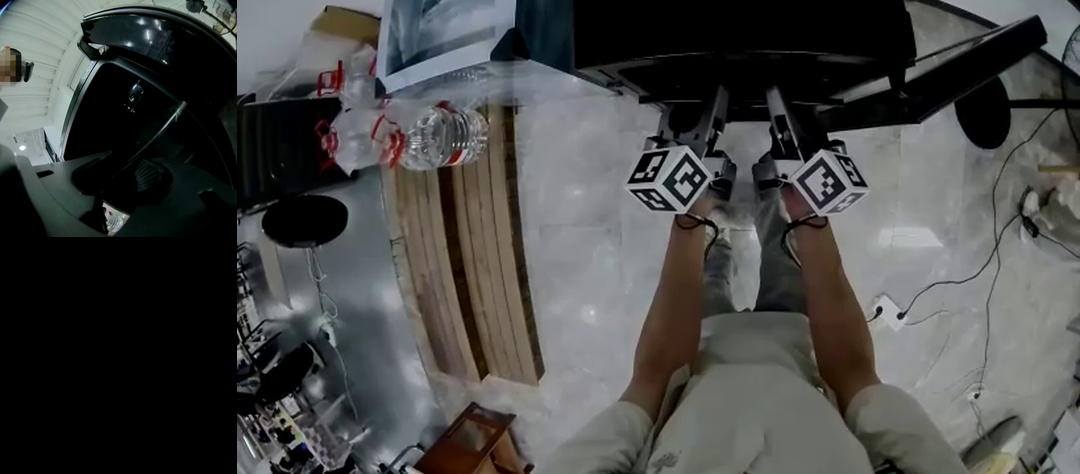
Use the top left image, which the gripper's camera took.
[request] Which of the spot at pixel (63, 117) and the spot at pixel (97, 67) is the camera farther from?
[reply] spot at pixel (63, 117)
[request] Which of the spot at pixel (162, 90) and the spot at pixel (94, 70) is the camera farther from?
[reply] spot at pixel (94, 70)
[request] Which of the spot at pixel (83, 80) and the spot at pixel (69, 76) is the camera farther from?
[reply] spot at pixel (69, 76)
